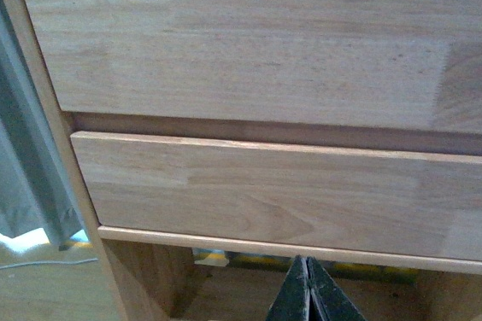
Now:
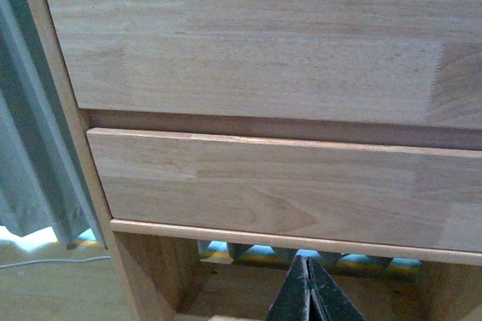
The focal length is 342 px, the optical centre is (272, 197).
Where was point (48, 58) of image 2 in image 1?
[26, 57]
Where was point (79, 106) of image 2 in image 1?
[62, 108]
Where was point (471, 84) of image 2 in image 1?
[478, 86]
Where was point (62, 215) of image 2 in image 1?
[54, 216]
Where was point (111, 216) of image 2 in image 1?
[99, 223]
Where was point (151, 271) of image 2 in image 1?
[143, 277]
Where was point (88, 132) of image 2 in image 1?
[72, 136]
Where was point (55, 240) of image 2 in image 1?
[46, 241]
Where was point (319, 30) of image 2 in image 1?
[316, 28]
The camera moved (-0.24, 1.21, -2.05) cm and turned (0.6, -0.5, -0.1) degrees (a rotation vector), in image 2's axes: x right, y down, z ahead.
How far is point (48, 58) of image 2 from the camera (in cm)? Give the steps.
Match in image 1: (26, 57)
Lens distortion: small
Corrected for the turn = (26, 57) rotated by (-0.6, 0.5, 0.1) degrees = (32, 62)
Disparity in x = 32 - 48 = -16 px
Pixels from centre = 32 - 272 = -240 px
Depth = (focal length * move right - pixels from centre * move ahead) / disparity = (342 * (-0.24) - (-240) * (-2.05)) / (-16) = (-82.08 - 492) / (-16) = -574.08 / (-16) = 35.9 cm
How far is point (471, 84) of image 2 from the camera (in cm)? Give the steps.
Match in image 1: (478, 86)
Lens distortion: small
Corrected for the turn = (478, 86) rotated by (-0.6, 0.5, 0.1) degrees = (482, 90)
Disparity in x = 482 - 471 = 11 px
Pixels from centre = 482 - 272 = 210 px
Depth = (focal length * move right - pixels from centre * move ahead) / disparity = (342 * (-0.24) - 210 * (-2.05)) / 11 = (-82.08 - (-430.5)) / 11 = 348.42 / 11 = 31.7 cm
